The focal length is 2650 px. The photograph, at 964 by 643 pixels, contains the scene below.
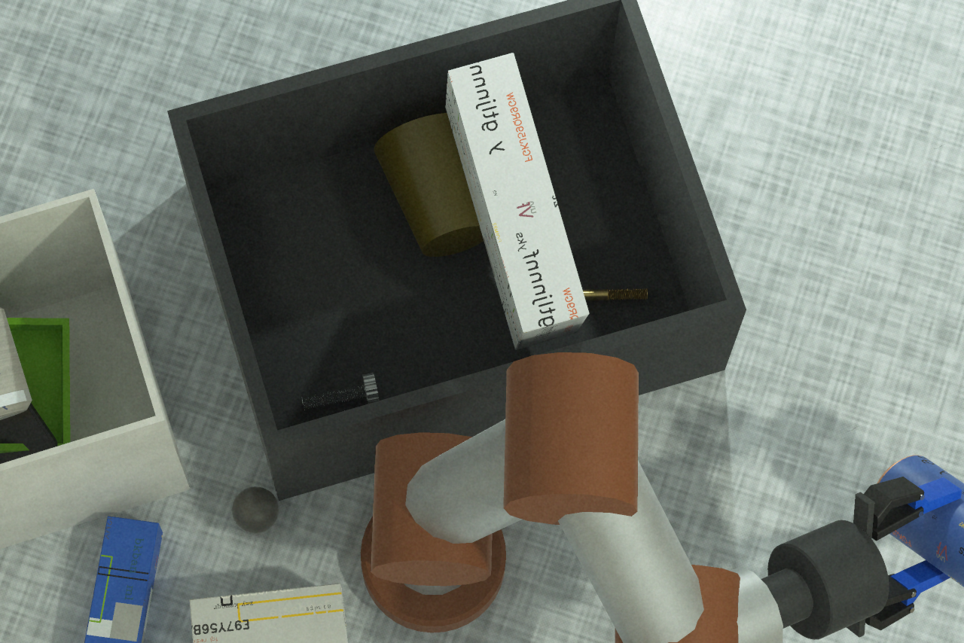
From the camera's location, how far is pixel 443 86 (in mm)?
2273

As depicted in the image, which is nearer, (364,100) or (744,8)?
(364,100)

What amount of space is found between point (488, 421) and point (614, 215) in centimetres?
23.9

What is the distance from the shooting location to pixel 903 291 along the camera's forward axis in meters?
2.318

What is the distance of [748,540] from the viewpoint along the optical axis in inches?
88.52

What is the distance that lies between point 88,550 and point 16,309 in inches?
8.63

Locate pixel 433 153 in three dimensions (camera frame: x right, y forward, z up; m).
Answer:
(-0.041, 2.258, 0.143)

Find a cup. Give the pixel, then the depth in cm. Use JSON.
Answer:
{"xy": [430, 184], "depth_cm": 225.4}

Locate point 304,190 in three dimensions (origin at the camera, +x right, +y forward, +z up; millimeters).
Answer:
(-156, 2335, 115)

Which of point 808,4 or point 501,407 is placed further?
point 808,4

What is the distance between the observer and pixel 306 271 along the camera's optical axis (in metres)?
2.312

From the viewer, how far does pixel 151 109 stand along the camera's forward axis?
235.9 centimetres

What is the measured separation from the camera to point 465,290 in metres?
2.309

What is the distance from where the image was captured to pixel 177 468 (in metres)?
2.183

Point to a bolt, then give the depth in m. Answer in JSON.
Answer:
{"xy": [614, 294], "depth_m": 2.299}

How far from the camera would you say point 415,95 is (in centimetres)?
227.4

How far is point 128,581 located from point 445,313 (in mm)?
359

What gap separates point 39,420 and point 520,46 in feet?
1.669

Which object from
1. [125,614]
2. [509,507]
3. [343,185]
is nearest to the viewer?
[509,507]
